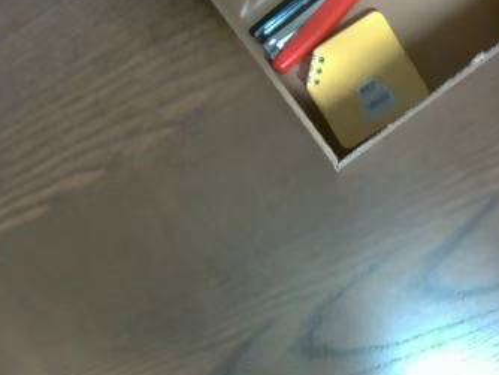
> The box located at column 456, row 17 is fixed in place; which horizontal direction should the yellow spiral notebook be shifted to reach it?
right
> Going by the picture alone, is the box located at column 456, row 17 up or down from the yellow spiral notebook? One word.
up
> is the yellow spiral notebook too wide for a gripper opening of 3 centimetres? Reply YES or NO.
YES
